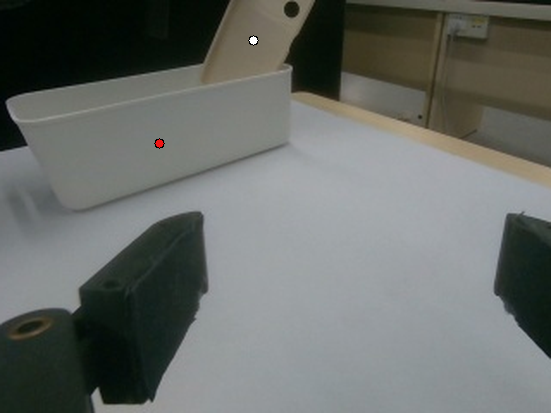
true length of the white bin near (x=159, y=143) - 25.3 cm
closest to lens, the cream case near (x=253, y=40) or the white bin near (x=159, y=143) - the white bin
